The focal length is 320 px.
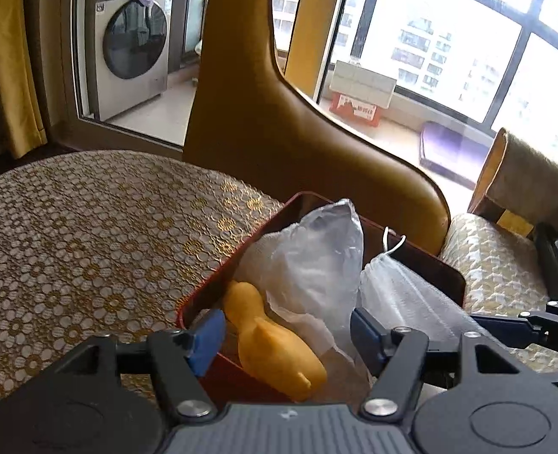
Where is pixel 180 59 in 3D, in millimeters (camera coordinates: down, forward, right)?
(-1146, 1892, -677)

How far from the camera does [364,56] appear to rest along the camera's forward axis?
6.429ft

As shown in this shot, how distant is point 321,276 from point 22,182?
0.407 m

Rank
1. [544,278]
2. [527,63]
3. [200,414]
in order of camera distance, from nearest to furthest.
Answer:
[200,414], [544,278], [527,63]

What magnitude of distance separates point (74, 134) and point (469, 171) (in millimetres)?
2192

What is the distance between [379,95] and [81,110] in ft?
5.566

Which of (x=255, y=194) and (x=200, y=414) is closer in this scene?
(x=200, y=414)

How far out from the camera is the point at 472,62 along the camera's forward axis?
1662 mm

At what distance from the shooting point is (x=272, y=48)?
1.894 feet

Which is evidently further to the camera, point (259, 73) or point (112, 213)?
point (259, 73)

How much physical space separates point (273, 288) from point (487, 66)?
7.597 feet

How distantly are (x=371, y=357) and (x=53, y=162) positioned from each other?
460 millimetres

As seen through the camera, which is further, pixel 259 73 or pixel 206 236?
pixel 259 73

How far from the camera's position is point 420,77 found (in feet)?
6.211

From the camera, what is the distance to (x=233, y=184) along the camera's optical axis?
38.4 centimetres

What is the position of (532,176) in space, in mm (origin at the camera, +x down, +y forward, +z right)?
(-101, 463, 485)

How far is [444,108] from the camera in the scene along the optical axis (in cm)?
192.0

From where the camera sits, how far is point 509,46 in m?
1.464

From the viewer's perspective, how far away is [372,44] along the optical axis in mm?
1883

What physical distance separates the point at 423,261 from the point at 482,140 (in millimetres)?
2246

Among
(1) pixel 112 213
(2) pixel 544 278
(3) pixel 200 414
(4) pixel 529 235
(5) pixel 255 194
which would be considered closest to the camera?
(3) pixel 200 414

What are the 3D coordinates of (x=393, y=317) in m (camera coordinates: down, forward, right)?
(0.052, 0.171, 0.066)

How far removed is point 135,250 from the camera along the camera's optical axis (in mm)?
285
